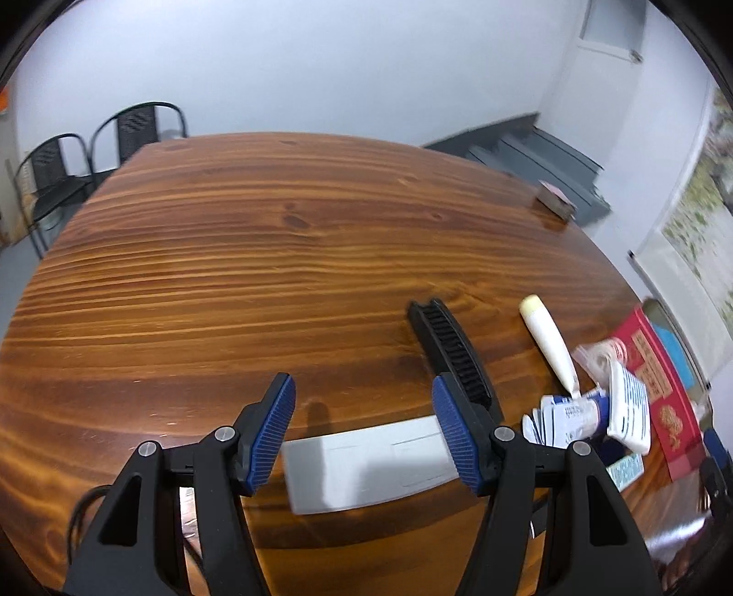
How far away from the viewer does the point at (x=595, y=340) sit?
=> Roughly 9.4 in.
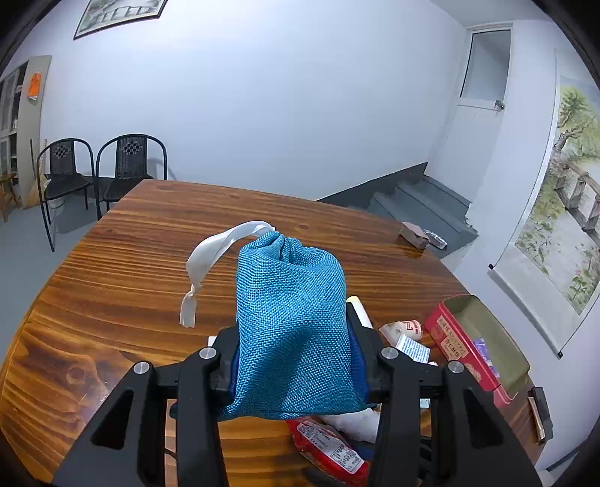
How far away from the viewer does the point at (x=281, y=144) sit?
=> Roughly 66.1 in.
